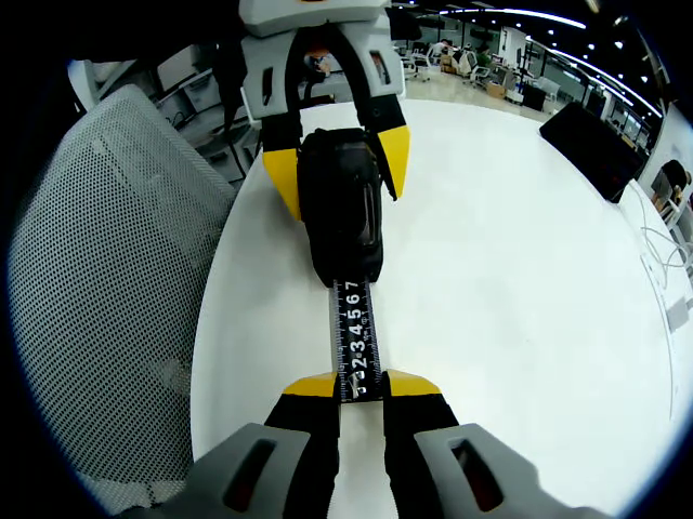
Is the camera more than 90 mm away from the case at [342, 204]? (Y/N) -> Y
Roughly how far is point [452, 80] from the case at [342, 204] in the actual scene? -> ~5114 mm
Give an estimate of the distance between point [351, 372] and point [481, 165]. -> ~272 mm
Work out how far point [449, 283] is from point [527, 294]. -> ~70 mm
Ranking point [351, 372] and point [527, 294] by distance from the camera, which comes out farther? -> point [527, 294]
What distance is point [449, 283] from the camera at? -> ~156 mm
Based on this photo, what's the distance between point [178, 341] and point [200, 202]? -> ~142 mm
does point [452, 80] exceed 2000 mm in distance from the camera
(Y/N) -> Y
